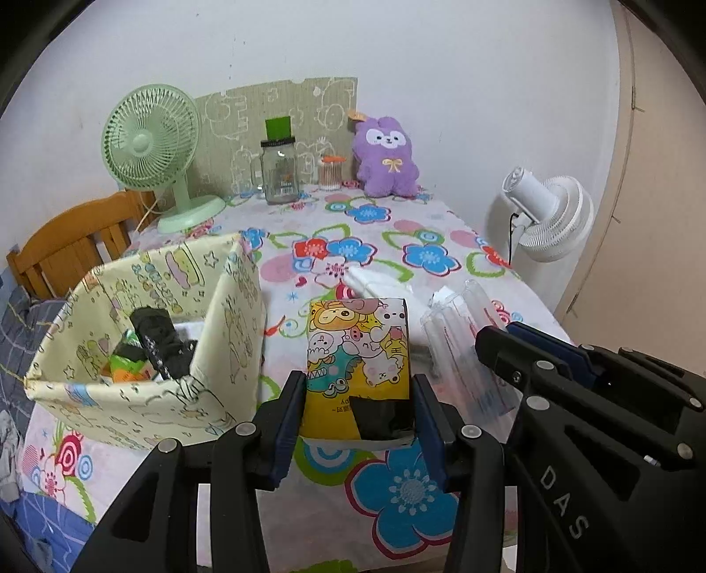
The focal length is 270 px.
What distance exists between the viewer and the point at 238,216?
494 millimetres

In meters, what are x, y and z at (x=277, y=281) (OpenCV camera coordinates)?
(-0.096, -0.032, 0.322)

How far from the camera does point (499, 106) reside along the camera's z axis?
537 millimetres

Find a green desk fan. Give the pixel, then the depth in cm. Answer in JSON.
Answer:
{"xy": [150, 146], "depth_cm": 30.5}

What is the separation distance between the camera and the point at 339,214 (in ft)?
1.553

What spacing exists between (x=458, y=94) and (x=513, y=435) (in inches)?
31.25

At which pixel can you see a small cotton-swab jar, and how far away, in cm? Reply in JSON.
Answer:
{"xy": [331, 173], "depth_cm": 56.0}

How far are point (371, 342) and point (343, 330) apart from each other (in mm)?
14

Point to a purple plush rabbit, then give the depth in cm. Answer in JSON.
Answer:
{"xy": [387, 154], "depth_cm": 51.1}

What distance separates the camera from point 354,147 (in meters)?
0.540

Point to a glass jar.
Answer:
(279, 170)

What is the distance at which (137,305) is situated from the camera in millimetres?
221

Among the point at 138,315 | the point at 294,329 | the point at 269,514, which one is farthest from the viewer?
the point at 294,329

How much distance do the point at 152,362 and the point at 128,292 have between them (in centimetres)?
10.5

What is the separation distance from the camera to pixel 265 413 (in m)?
0.087

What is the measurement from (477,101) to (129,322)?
890mm

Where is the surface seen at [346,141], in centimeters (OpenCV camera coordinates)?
(-2.4, -41.6, 58.5)

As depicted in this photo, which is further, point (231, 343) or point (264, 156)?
point (264, 156)

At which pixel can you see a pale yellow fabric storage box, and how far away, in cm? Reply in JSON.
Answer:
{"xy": [239, 338], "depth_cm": 17.1}

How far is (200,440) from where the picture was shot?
0.442 ft

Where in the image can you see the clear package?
(459, 335)

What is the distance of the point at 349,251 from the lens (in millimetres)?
373

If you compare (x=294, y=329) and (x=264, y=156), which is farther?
(x=264, y=156)
